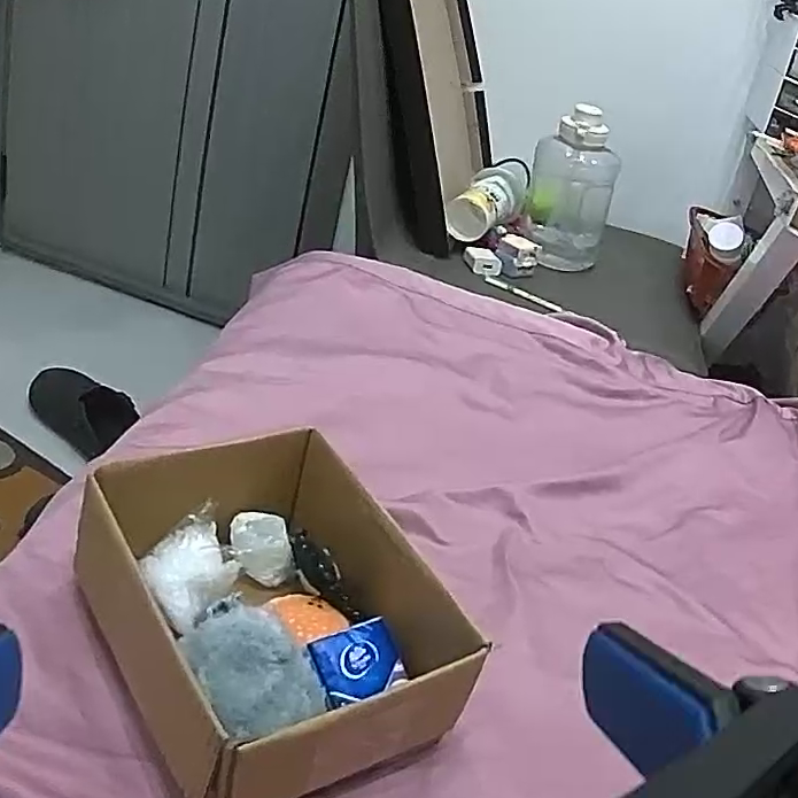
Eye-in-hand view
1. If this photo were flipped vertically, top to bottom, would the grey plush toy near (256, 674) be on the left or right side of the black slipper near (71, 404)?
right
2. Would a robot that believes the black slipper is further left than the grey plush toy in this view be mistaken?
no
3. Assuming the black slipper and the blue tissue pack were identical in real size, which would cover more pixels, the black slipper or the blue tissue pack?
the blue tissue pack
